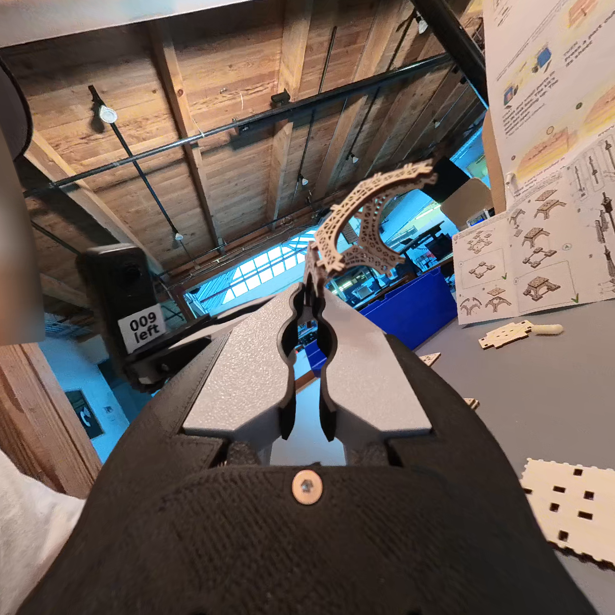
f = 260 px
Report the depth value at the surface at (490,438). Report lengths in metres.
0.06 metres
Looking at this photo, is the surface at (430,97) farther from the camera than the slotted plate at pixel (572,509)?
yep
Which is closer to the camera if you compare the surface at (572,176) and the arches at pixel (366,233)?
the arches at pixel (366,233)
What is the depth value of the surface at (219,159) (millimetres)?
3508 millimetres
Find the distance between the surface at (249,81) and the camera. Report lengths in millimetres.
2761 millimetres
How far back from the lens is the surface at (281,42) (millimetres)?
2597 millimetres
